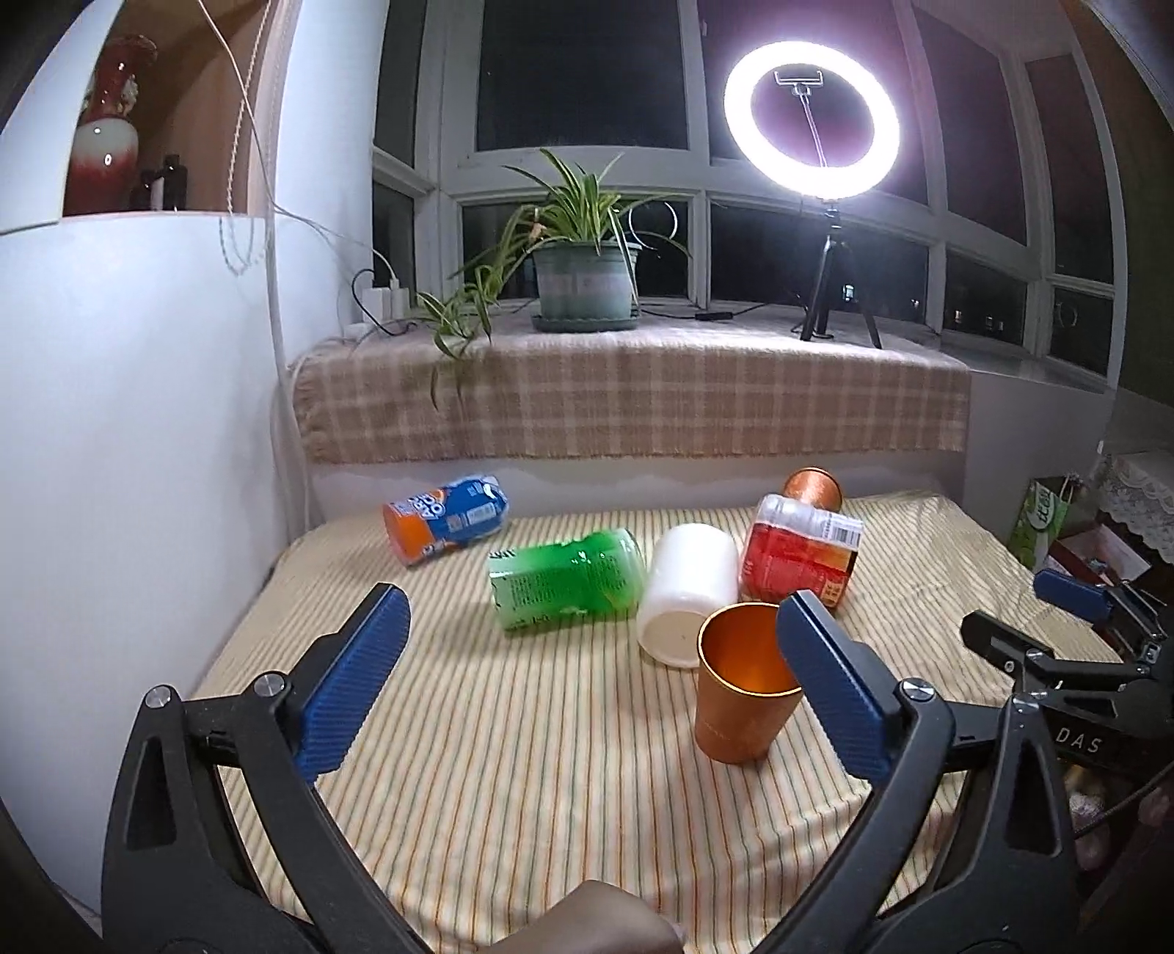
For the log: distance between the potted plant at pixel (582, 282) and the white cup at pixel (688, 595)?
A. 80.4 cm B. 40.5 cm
B
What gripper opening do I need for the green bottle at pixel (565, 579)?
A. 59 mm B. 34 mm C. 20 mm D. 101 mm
A
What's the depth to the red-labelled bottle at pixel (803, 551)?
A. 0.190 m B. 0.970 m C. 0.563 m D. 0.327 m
D
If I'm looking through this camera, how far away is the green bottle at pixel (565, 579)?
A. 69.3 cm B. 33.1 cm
B
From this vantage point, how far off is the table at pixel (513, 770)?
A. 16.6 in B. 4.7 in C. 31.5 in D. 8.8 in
D
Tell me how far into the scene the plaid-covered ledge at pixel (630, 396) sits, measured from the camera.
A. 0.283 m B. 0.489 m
B
